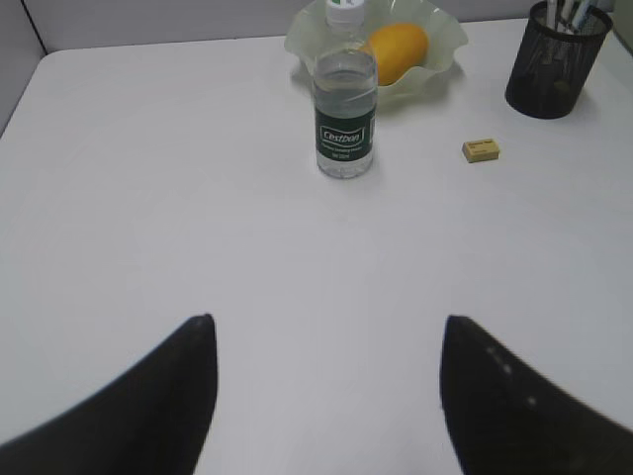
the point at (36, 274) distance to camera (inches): 16
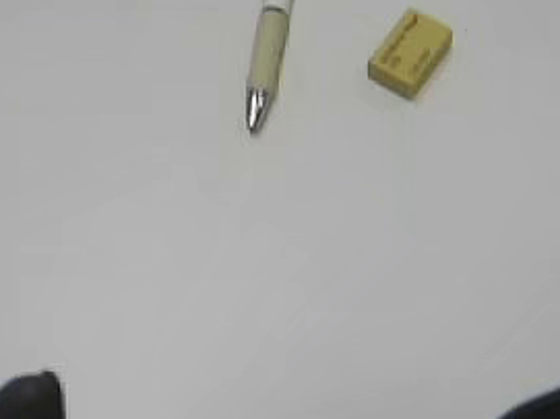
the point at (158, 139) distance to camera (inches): 15
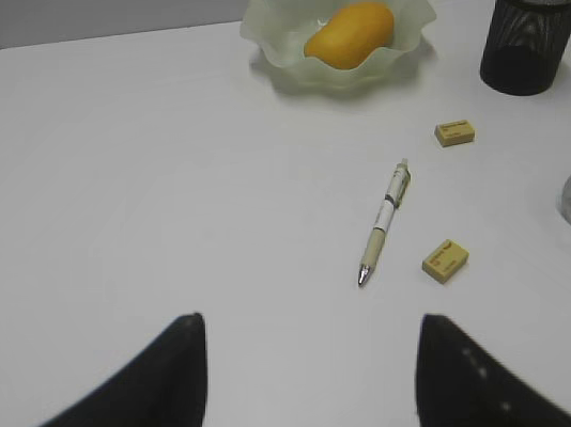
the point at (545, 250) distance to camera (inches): 16
